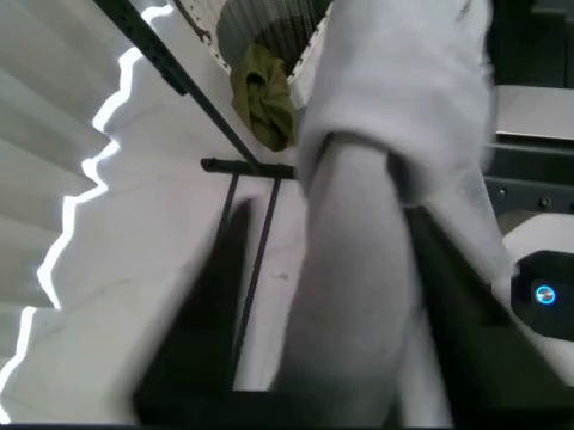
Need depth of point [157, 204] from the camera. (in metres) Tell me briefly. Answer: About 1.31 metres from the camera.
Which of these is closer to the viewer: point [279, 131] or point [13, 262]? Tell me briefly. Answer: The nearer one is point [279, 131].
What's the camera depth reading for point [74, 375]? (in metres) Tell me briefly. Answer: I'd say 1.19 metres.
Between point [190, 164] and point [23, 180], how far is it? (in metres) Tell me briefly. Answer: That's roughly 0.50 metres.
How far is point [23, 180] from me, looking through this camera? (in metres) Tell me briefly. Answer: Roughly 1.19 metres from the viewpoint.
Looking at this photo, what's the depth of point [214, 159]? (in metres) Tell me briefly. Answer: About 1.27 metres.
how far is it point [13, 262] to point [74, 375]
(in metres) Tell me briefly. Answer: It's about 0.40 metres.
